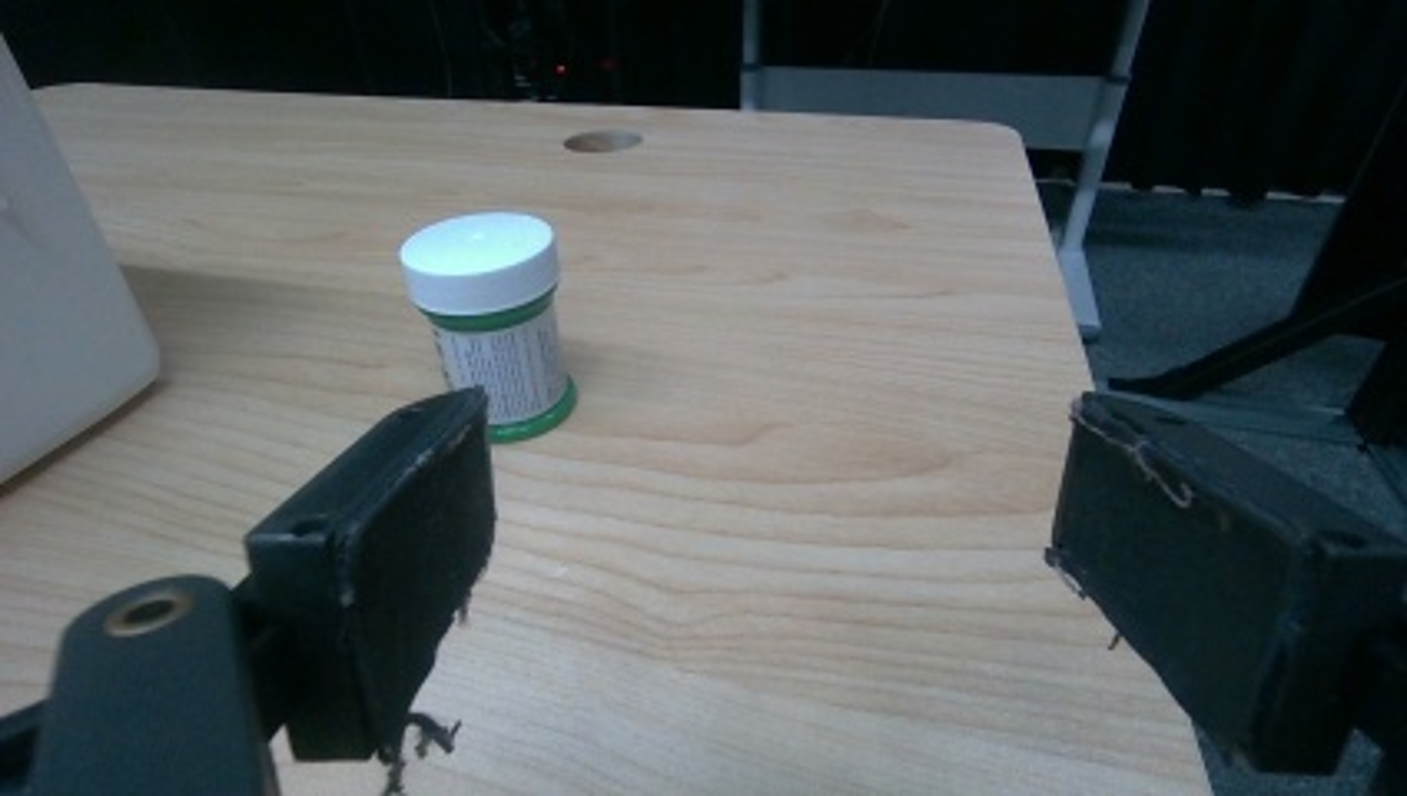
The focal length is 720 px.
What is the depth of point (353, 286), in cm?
29.2
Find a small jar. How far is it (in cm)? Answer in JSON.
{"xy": [482, 257], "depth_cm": 18.3}
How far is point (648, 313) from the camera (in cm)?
26.9
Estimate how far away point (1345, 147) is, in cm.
173.6
